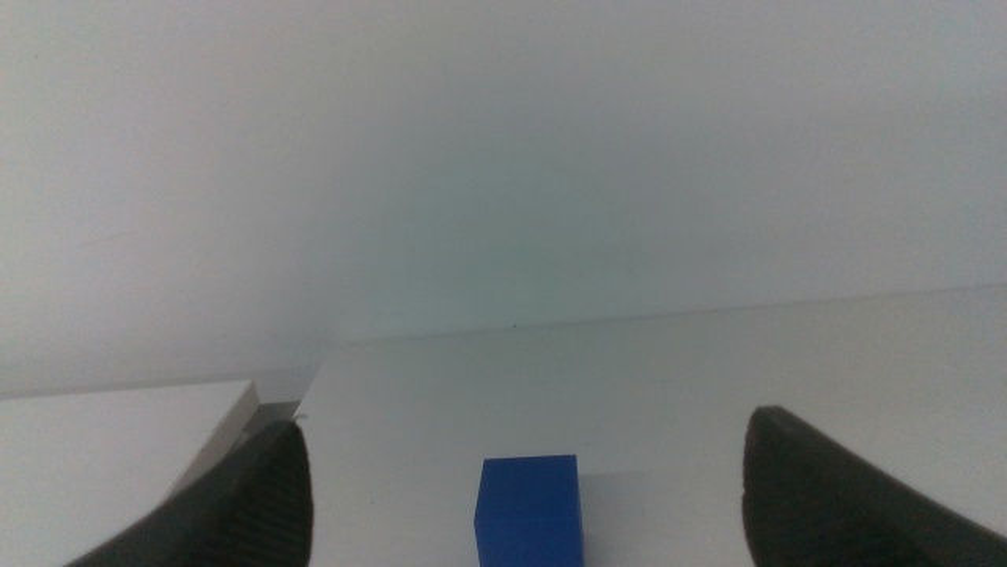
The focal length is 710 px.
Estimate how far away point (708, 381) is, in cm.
53.1
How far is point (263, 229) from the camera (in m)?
0.622
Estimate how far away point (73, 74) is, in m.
0.574
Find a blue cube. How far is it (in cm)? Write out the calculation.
Location: (529, 534)
Edge pixels: (475, 511), (579, 511)
Span in the image = 579 - 475 = 104 px
Actual span ≈ 5.0 cm
Distance from the camera = focal length · actual span / span in the image = 710 · 5.0 / 104 = 34.1 cm
